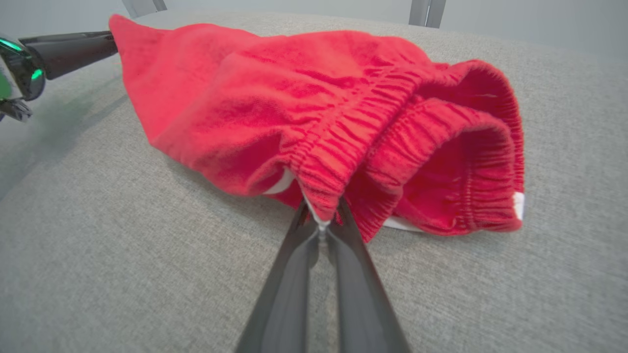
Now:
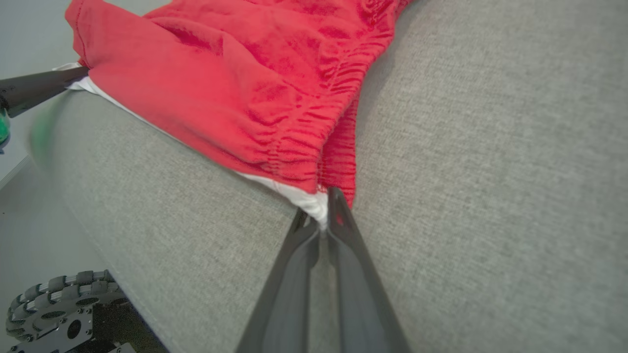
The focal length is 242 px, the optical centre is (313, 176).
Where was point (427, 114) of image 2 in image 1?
hidden
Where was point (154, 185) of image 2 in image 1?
[68, 288]
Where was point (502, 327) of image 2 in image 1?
out of view
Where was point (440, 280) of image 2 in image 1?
out of view
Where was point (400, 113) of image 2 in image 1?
hidden
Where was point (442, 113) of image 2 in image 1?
hidden
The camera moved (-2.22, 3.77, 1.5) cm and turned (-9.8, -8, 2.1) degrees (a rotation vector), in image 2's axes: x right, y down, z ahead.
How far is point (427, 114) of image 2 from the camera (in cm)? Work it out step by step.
Match in image 1: hidden, so can't triangulate
Depth ≈ 10.7 cm
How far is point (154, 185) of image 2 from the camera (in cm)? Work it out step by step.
Match in image 1: (68, 288)
Lens distortion: too large to triangulate
Depth ≈ 13.9 cm
